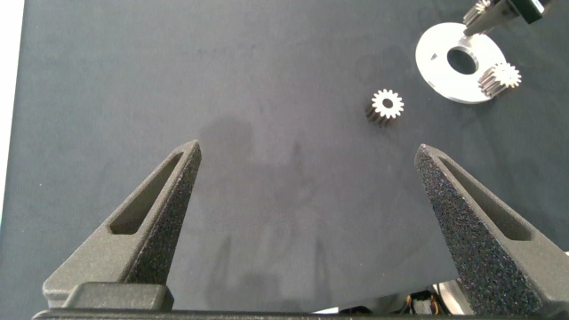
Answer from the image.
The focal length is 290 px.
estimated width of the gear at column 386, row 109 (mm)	39
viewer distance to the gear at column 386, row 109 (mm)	370
